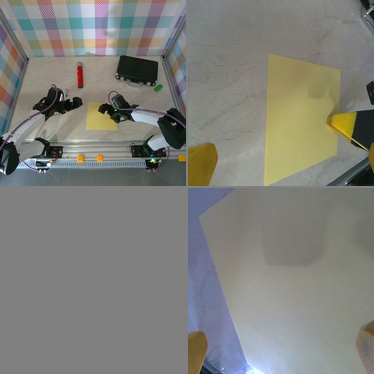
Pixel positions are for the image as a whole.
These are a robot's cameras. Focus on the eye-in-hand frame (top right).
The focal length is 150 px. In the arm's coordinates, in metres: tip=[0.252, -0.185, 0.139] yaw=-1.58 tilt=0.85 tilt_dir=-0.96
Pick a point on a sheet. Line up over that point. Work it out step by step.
Sheet: at (301, 115)
Going straight down, the gripper lands at: (222, 123)
Error right in the picture: about 0.134 m
Error up in the picture: about -0.005 m, ignoring height (the point only appears above the landing spot because of the viewpoint)
Picture right, in the arm's axes = (cos(yaw), sin(yaw)) = (cos(-1.58), sin(-1.58)) = (-0.009, -1.000)
Picture up, in the arm's axes = (-sin(yaw), cos(yaw)) = (1.000, -0.009)
Move = error right * picture right + error up * picture up = 0.134 * (-0.009, -1.000) + (-0.005) * (1.000, -0.009) = (-0.006, -0.134) m
Goal = tip + move = (0.252, -0.185) + (-0.006, -0.134) = (0.246, -0.319) m
Length of the move = sqrt((-0.006)^2 + (-0.134)^2) = 0.134 m
Lined up to begin with (within 0.02 m)? 0.134 >= 0.02, so no
